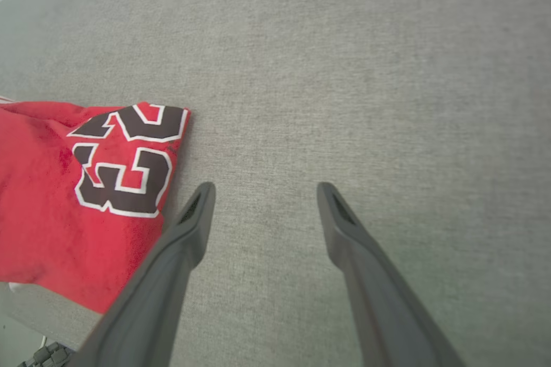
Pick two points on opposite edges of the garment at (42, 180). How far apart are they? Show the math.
Actual size ≈ 14.1 cm
Endpoints: (18, 282), (62, 103)
Size in pixels = √((62 - 18)² + (282 - 103)²) = 184 px
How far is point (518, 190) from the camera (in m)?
0.12
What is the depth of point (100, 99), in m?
0.22
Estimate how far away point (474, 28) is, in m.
0.14
